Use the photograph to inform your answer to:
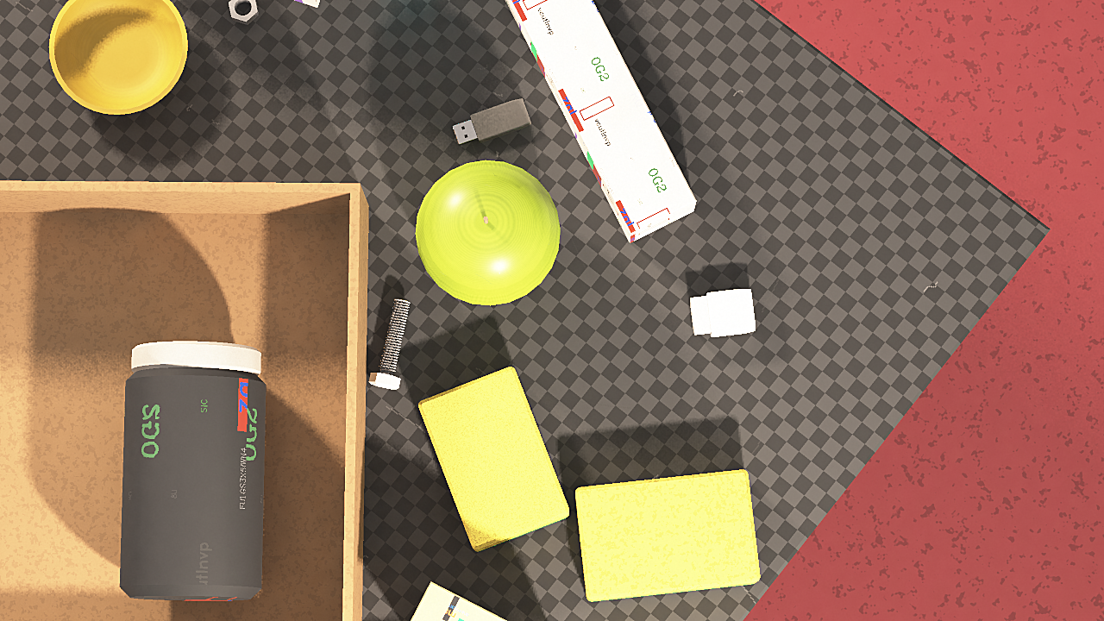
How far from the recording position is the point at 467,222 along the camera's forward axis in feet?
5.41

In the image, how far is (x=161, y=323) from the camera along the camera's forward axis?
171.6 centimetres

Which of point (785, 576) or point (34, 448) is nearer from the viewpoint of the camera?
point (34, 448)

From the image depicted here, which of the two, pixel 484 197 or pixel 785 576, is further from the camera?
pixel 785 576

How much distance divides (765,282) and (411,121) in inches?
9.13

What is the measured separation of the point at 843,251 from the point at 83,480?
1.538 ft

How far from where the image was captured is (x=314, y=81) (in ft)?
5.70

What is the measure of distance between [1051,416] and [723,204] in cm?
81.3

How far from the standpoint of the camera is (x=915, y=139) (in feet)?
5.68

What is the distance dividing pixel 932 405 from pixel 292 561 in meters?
0.90

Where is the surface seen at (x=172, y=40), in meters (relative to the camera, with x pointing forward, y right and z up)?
(1.732, -0.226, 0.161)

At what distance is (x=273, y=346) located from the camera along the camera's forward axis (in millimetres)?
1714

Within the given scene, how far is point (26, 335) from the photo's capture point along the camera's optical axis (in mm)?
1715

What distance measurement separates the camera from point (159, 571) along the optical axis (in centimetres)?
161.7

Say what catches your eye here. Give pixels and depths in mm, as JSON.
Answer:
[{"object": "sponge", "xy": [494, 459], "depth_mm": 1678}, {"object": "bolt", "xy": [392, 348], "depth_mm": 1705}]

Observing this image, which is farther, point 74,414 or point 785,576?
point 785,576

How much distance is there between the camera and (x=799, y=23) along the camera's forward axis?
8.225ft

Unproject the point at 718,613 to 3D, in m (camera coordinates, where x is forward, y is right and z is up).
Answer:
(1.693, 0.097, -0.177)
